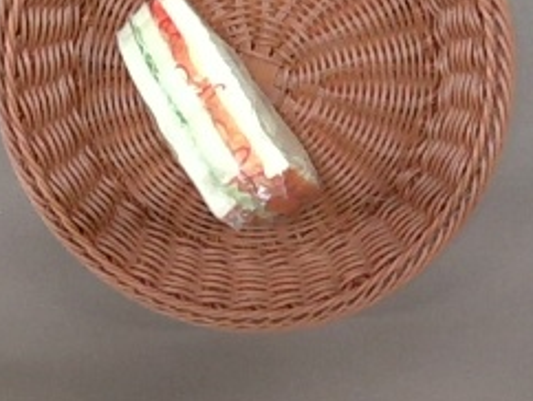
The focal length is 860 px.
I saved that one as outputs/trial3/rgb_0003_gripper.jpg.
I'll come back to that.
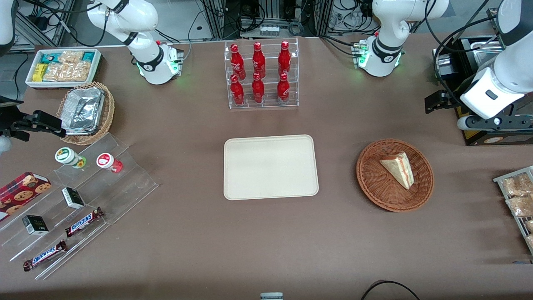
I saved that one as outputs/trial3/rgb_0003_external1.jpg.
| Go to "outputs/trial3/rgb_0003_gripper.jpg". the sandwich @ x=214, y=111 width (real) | 5.8 cm |
